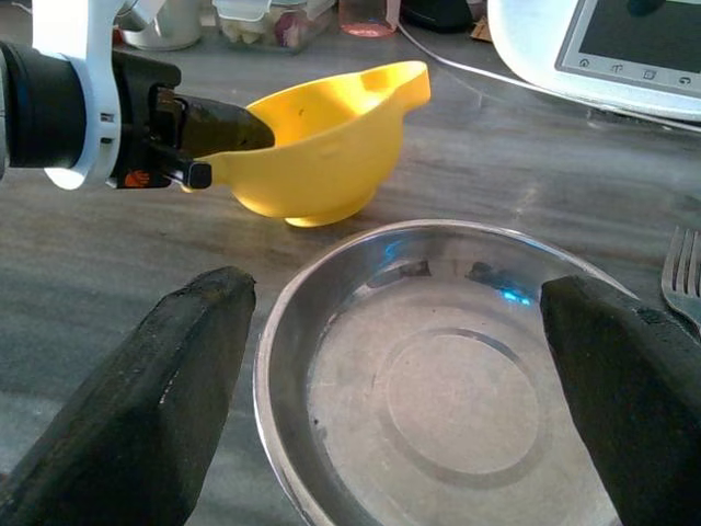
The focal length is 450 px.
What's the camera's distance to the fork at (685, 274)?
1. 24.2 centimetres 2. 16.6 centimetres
1. 24.2 centimetres
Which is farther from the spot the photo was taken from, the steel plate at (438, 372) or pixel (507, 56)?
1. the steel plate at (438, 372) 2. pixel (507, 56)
2. pixel (507, 56)
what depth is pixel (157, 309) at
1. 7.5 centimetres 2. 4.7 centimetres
1. 7.5 centimetres
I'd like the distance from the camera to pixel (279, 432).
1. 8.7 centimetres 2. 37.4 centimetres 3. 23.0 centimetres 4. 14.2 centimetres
4. 14.2 centimetres
